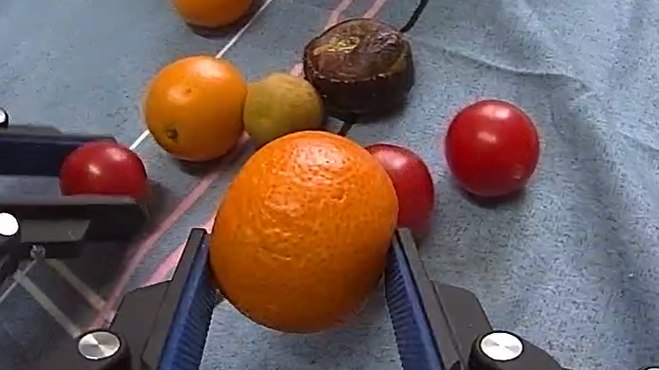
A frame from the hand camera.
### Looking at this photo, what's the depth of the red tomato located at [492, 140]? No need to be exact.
Approx. 6 in.

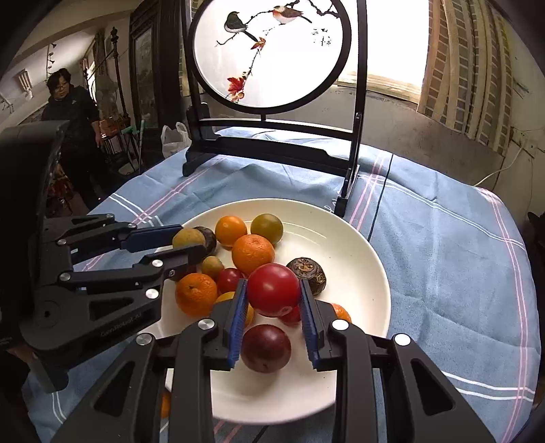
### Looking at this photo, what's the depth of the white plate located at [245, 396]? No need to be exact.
Approx. 5 in.

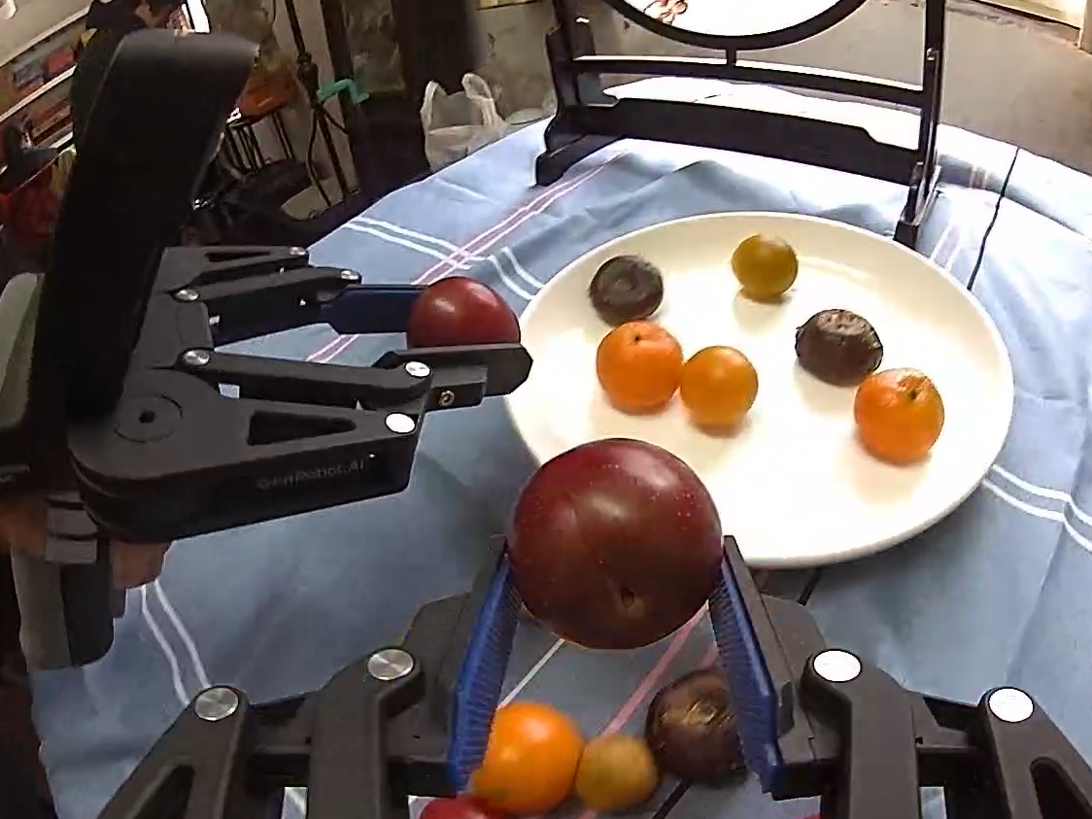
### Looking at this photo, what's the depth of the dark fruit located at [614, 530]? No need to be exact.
Approx. 4 in.

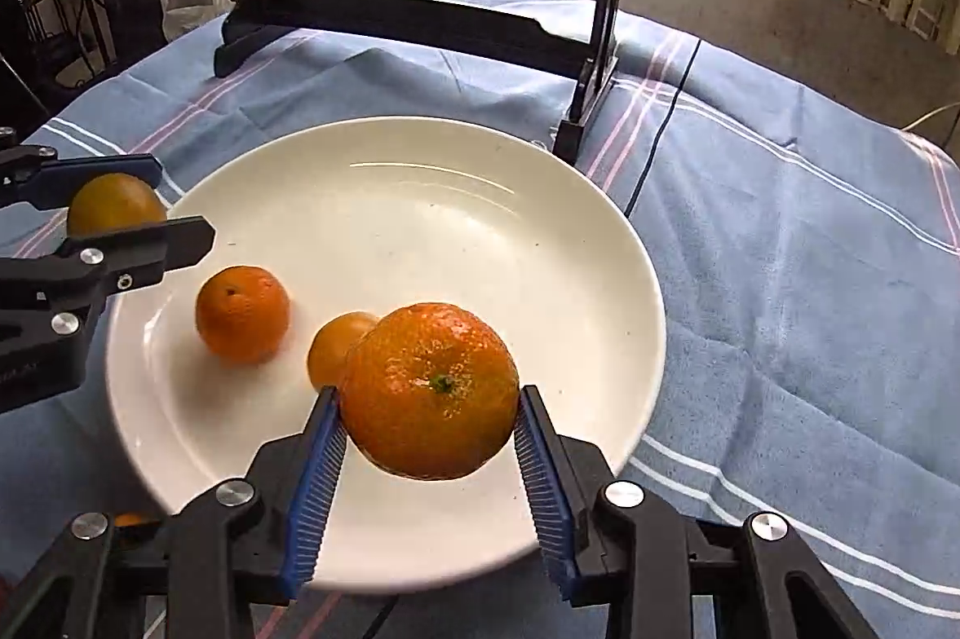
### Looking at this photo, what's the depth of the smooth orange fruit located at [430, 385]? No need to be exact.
Approx. 4 in.

